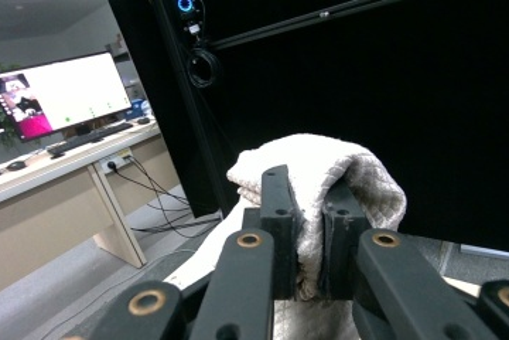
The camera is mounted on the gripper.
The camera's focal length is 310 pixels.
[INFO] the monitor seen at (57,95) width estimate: 1.2 feet.
